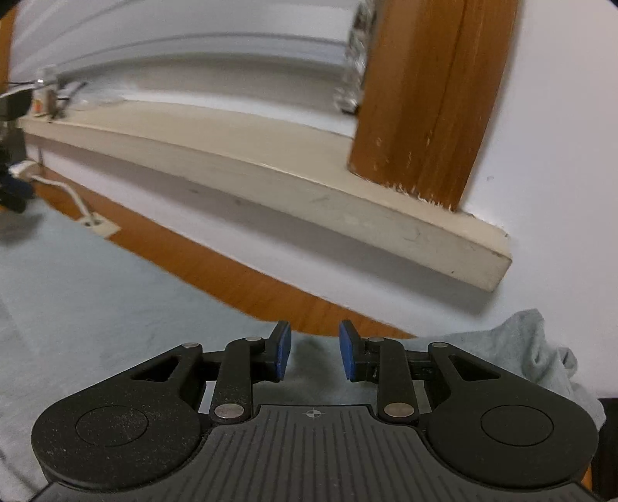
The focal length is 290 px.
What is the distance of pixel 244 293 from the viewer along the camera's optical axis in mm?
215

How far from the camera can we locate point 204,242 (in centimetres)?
24.9

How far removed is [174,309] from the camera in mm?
177

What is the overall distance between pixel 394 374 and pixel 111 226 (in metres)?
0.299

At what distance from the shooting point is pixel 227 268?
233 millimetres

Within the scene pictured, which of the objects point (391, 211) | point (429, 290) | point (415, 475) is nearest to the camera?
point (415, 475)

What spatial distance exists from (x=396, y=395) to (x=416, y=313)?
162 millimetres

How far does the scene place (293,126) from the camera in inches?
8.79

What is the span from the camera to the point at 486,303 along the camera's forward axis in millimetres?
193

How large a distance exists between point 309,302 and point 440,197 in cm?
12.3

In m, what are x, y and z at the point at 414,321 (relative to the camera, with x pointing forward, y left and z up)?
(0.216, -0.078, -0.048)

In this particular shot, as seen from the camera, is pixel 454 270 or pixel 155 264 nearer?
pixel 454 270

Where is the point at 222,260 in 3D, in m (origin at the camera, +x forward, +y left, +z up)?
(0.239, 0.081, 0.000)

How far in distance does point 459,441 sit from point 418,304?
173 millimetres

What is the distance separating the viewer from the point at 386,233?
0.478ft

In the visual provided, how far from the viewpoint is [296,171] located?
145 millimetres

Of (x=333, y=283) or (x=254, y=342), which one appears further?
(x=333, y=283)
